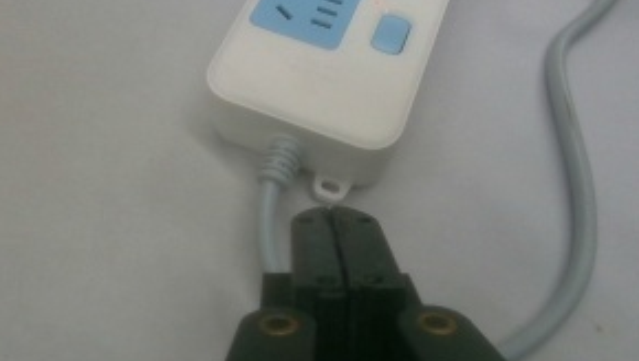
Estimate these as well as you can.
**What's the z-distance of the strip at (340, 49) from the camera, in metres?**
0.17 metres.

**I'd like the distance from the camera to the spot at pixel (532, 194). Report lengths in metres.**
0.19 metres.

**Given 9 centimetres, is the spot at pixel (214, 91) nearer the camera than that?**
No.

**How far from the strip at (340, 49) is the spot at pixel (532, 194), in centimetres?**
9 centimetres.

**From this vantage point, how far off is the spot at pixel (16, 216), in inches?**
6 inches.

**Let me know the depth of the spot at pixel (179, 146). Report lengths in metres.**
0.18 metres.

